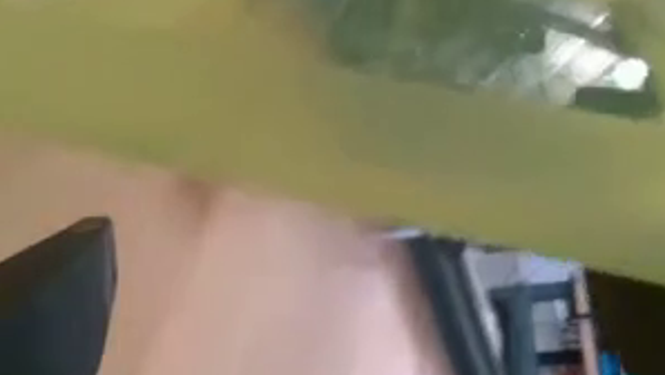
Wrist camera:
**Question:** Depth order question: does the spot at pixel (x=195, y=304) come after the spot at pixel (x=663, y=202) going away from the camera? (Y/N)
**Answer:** Y.

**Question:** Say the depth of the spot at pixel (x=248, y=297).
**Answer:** 0.257 m.

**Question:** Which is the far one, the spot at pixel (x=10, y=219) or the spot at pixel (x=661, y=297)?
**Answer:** The spot at pixel (x=10, y=219).

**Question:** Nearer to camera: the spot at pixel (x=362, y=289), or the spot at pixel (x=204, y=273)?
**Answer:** The spot at pixel (x=204, y=273).

